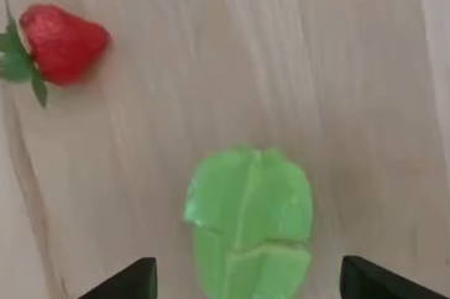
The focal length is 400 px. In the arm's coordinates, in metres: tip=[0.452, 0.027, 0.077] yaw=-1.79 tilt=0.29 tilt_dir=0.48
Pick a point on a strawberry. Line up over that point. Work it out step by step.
Strawberry: pixel (68, 41)
Where the gripper would land: (257, 245)
Error right in the picture ~ -0.080 m
Error up in the picture ~ 0.077 m
Picture right, in the arm's axes = (cos(yaw), sin(yaw)) = (cos(-1.79), sin(-1.79)) = (-0.217, -0.976)
Picture up, in the arm's axes = (-sin(yaw), cos(yaw)) = (0.976, -0.217)
Move = error right * picture right + error up * picture up = -0.080 * (-0.217, -0.976) + 0.077 * (0.976, -0.217) = (0.093, 0.061) m
Goal = tip + move = (0.452, 0.027) + (0.093, 0.061) = (0.545, 0.088) m
Distance to move = sqrt(0.093**2 + 0.061**2) = 0.111 m
Lined up before moving (within 0.02 m)? 0.111 >= 0.02, so no
